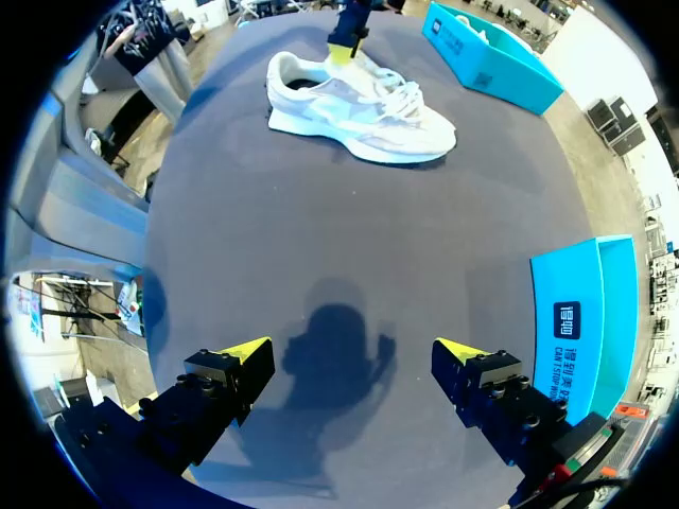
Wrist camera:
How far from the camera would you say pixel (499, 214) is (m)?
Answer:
Approx. 0.298 m.
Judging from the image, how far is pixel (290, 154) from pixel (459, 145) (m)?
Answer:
Approx. 0.279 m.
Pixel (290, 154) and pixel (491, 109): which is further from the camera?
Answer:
Pixel (491, 109).
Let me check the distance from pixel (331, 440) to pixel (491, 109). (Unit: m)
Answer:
Approx. 0.690 m.
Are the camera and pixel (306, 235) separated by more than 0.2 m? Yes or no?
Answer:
Yes.
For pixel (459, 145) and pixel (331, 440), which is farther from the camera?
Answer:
Pixel (459, 145).
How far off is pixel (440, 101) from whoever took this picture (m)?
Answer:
Approx. 0.334 m.
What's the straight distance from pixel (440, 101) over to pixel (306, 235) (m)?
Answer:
Approx. 0.372 m.
